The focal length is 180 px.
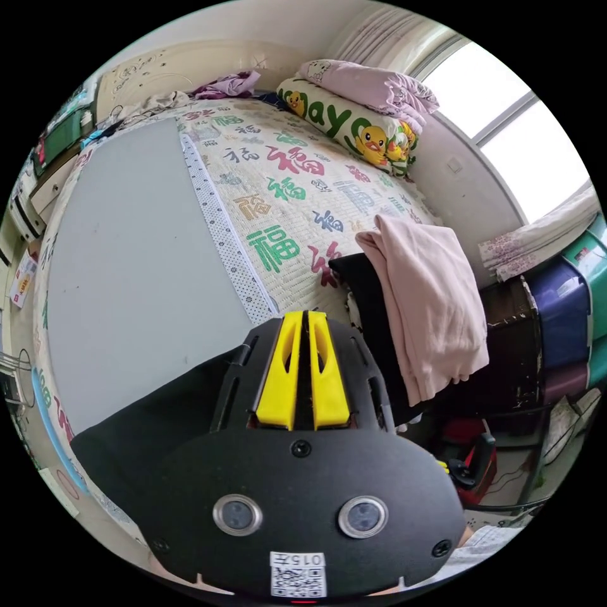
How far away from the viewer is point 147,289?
0.23 m

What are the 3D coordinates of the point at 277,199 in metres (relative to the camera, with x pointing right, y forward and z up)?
(-0.073, 0.408, 0.288)

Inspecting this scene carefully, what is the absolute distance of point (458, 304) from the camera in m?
0.28

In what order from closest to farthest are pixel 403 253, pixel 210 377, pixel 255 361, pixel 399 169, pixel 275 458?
pixel 275 458, pixel 255 361, pixel 210 377, pixel 403 253, pixel 399 169

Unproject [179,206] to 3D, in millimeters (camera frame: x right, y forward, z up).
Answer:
(-282, 298, 232)

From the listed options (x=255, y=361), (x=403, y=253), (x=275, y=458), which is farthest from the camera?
(x=403, y=253)

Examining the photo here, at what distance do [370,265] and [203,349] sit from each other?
1.145 feet

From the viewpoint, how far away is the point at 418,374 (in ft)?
0.97

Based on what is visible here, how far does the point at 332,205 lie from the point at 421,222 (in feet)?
2.01

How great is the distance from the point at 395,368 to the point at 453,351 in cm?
12.7

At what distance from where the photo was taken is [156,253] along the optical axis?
0.840ft

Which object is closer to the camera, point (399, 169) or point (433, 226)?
point (433, 226)

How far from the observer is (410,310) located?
0.30 metres

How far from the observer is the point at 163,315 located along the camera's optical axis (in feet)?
0.78

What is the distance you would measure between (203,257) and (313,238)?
25.1cm

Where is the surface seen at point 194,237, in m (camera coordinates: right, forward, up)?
(-0.220, 0.294, 0.143)

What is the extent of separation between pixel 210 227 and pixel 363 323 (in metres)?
0.37

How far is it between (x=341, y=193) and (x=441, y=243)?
14.34 inches

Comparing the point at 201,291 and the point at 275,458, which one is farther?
the point at 201,291

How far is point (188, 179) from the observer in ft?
1.07

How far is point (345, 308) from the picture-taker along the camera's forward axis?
39.0 centimetres

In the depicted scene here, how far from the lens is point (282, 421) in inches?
2.35
